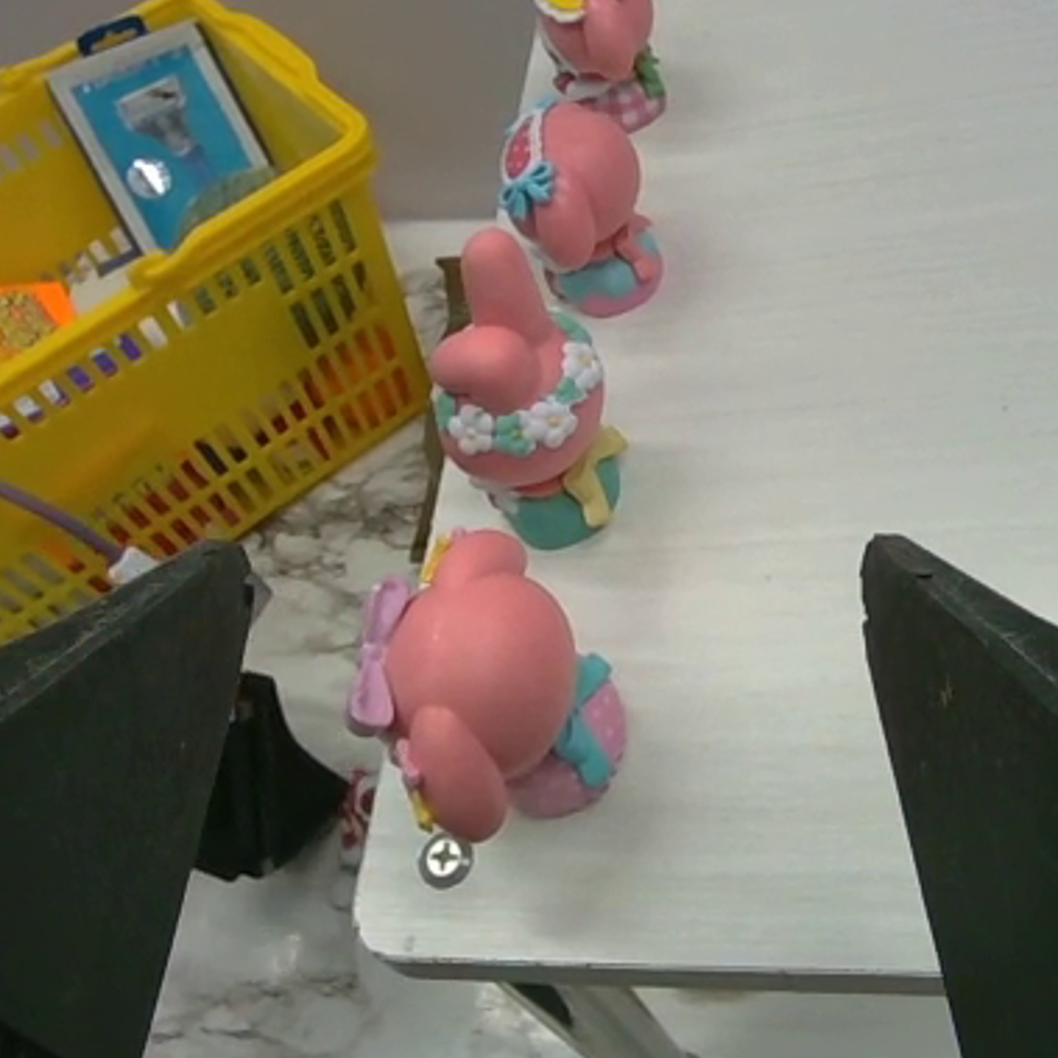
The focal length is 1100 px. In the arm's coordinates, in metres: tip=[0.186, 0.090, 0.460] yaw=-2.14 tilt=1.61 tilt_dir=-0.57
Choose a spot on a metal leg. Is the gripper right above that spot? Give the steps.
Metal leg: at (607, 1028)
Where the gripper would land: (683, 846)
Offset right in the image ≈ -0.052 m
Offset up in the image ≈ 0.003 m
Image right, in the arm's axes = (cos(yaw), sin(yaw)) = (cos(-2.14), sin(-2.14)) = (-0.539, -0.842)
Image up, in the arm's axes = (-sin(yaw), cos(yaw)) = (0.842, -0.539)
Move = offset right · image right + offset up · image up = -0.052 · (-0.539, -0.842) + 0.003 · (0.842, -0.539) = (0.031, 0.042) m
Goal = tip + move = (0.186, 0.090) + (0.031, 0.042) = (0.217, 0.132) m
Distance to move = √(0.031² + 0.042²) = 0.052 m
Lined up (within 0.02 m)? 0.052 ≥ 0.02, so no
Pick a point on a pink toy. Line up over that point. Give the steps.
Pink toy: at (495, 716)
Where the gripper would land: (683, 846)
Offset right in the image ≈ -0.026 m
Offset up in the image ≈ 0.009 m
Image right, in the arm's axes = (cos(yaw), sin(yaw)) = (cos(-2.14), sin(-2.14)) = (-0.539, -0.842)
Image up, in the arm's axes = (-sin(yaw), cos(yaw)) = (0.842, -0.539)
Move = offset right · image right + offset up · image up = -0.026 · (-0.539, -0.842) + 0.009 · (0.842, -0.539) = (0.022, 0.017) m
Goal = tip + move = (0.186, 0.090) + (0.022, 0.017) = (0.208, 0.107) m
Distance to move = √(0.022² + 0.017²) = 0.028 m
Lined up before the move (within 0.02 m)? 0.028 ≥ 0.02, so no
